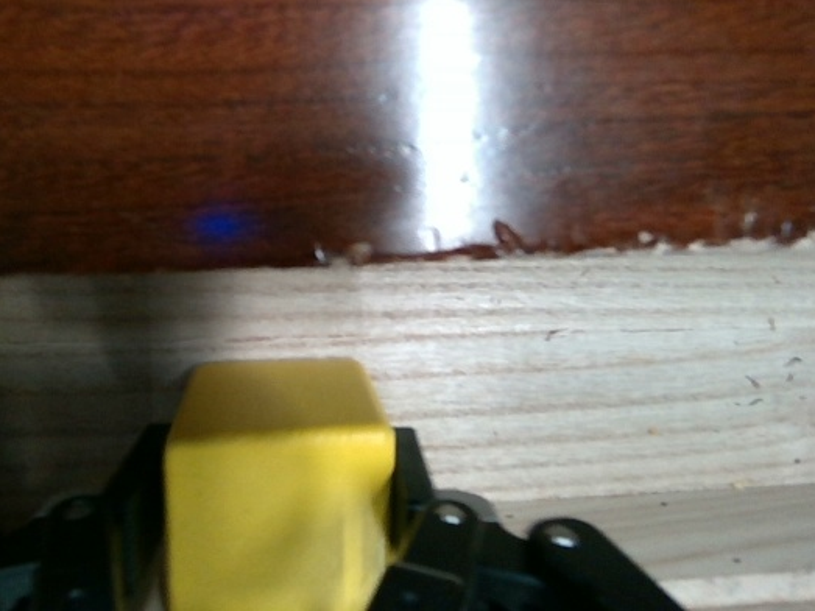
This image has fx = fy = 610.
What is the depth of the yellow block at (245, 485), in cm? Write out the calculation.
Real size ≈ 4.7 cm
Opposite edges: (165, 485), (388, 485)
Apparent size = 388 − 165 = 223 px
Depth = focal length × real size ÷ apparent size = 610 × 4.7 ÷ 223 = 12.9 cm
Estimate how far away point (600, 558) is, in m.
0.10
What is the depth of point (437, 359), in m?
0.18
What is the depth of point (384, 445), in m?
0.13
